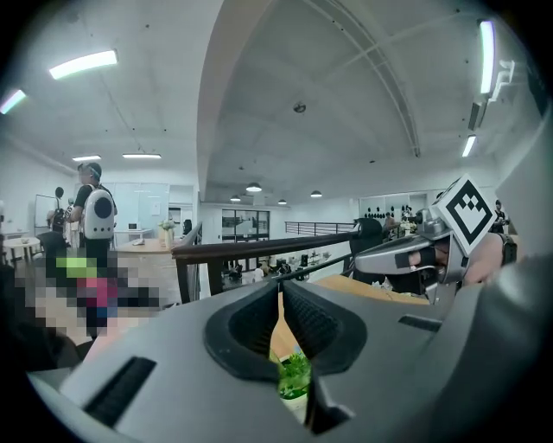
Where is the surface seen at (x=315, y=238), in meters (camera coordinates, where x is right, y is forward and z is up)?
(0.266, 0.906, -0.141)

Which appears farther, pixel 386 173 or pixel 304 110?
pixel 386 173

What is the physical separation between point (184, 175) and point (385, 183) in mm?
7918

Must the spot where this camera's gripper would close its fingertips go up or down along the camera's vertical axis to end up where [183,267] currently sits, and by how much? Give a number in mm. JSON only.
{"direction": "down", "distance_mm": 163}

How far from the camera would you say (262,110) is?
7.841 ft

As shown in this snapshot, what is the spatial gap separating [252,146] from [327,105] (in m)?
2.46

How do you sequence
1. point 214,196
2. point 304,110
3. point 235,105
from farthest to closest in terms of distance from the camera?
point 214,196, point 235,105, point 304,110

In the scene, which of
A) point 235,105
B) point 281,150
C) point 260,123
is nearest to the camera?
point 235,105

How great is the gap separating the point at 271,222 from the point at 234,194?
2507mm

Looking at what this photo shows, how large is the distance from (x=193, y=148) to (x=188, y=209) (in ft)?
7.47

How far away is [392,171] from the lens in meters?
4.03

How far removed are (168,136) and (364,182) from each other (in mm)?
7523

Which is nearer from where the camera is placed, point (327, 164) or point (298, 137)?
point (298, 137)

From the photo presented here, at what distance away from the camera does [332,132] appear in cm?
303.0

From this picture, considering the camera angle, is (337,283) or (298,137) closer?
(337,283)

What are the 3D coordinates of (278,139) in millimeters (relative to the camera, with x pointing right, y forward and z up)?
(3, 3479, 2311)

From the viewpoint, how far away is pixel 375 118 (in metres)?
2.19

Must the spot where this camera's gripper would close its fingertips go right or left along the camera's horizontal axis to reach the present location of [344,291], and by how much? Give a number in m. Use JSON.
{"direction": "right", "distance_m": 0.351}

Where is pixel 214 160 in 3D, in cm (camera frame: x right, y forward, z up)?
(-237.4, 434.2, 216.6)

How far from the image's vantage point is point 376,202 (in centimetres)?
569.9

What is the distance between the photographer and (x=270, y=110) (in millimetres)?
2389

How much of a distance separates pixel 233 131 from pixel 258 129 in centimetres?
69.1

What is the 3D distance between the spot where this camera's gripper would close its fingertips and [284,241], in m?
0.65

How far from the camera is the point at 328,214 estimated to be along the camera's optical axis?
21.039ft

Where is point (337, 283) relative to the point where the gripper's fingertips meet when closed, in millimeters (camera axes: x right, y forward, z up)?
(354, 606, -346)

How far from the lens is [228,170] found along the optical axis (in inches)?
202.26

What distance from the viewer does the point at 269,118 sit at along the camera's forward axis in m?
2.63
